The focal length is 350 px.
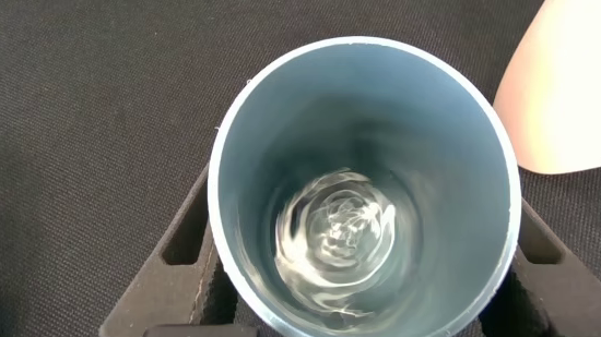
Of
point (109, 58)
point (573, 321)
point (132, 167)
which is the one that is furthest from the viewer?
point (109, 58)

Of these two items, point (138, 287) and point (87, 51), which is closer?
point (138, 287)

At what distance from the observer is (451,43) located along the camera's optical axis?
0.203 metres

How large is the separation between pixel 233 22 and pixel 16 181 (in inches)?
5.99

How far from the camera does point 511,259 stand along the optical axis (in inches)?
3.12

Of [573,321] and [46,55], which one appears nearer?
[573,321]

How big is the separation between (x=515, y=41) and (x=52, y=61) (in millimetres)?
280

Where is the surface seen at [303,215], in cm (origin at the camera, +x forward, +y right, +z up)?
(13.9, 0.1, -1.9)

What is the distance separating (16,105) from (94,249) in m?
0.107

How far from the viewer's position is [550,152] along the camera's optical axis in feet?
0.487

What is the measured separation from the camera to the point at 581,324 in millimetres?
75

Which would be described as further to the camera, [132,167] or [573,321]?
[132,167]

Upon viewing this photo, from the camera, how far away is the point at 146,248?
6.96 inches

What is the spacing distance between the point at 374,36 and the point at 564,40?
11.3cm

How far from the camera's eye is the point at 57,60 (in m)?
0.224

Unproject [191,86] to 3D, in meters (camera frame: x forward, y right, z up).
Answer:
(0.208, -0.063, 0.048)

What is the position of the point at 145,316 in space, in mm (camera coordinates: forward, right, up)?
(80, -35, -34)

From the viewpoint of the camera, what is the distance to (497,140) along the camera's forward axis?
82 mm

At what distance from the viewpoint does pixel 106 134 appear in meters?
0.201

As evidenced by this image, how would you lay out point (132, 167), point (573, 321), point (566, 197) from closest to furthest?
point (573, 321) → point (566, 197) → point (132, 167)

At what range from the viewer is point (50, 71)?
222 mm

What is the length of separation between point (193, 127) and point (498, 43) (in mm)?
181

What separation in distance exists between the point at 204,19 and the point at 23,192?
143mm
